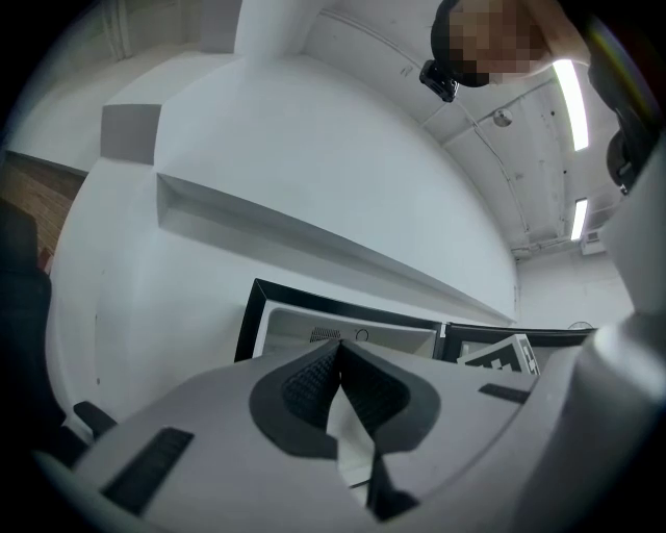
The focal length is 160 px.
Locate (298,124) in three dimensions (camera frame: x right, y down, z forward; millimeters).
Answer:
(-168, -641, 563)

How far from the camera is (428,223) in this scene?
837 mm

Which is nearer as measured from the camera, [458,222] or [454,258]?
[454,258]

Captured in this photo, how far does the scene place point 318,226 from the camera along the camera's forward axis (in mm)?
534

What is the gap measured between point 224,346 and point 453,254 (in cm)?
135.2

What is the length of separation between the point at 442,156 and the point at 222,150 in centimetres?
184.8

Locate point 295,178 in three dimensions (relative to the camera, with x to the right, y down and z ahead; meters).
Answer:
(-0.146, -0.317, 0.522)

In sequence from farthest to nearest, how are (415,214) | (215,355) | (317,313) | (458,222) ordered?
(458,222)
(415,214)
(215,355)
(317,313)

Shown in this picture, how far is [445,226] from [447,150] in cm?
124.7

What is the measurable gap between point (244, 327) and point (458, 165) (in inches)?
96.09

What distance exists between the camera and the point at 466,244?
42.58 inches

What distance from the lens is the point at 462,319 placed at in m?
1.17

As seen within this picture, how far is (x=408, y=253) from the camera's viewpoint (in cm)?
71.1

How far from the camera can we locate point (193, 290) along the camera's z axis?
1.480 ft

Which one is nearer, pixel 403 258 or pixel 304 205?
pixel 304 205

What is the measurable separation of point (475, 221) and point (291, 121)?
1846 mm

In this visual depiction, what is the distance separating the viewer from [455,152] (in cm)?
131.8

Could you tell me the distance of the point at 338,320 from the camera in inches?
8.74

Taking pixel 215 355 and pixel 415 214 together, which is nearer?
pixel 215 355

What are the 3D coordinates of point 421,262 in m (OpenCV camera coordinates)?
(0.448, -0.012, 0.750)

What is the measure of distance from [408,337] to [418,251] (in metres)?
0.52

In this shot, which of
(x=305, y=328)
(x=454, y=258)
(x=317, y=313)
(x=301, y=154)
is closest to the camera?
(x=317, y=313)

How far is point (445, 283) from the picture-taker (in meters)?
0.84
